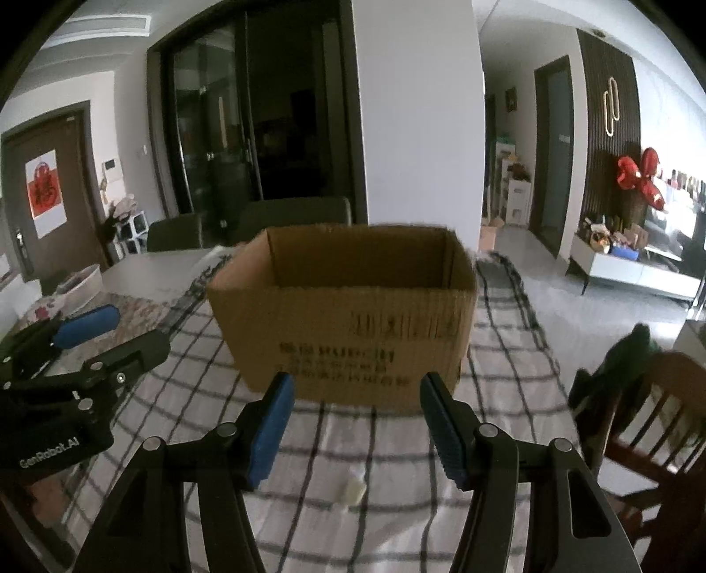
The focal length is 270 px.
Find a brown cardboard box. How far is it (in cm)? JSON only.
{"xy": [358, 309], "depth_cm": 19.6}
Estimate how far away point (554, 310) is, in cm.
151.1
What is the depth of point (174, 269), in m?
0.658
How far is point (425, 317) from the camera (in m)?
0.192
